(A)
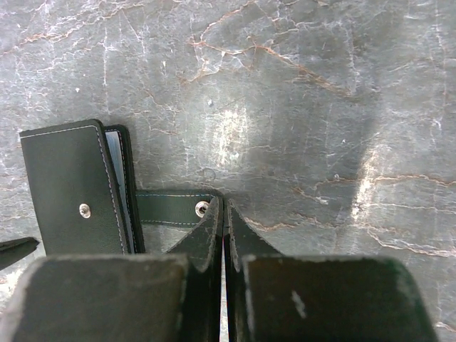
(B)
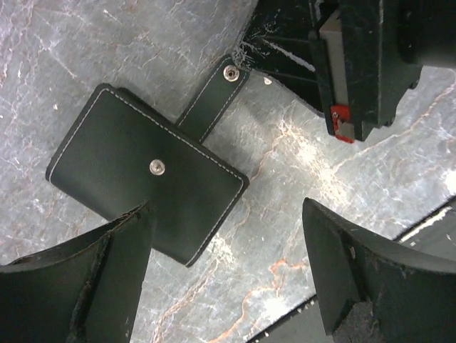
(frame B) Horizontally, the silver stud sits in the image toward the left.
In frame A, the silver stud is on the left.
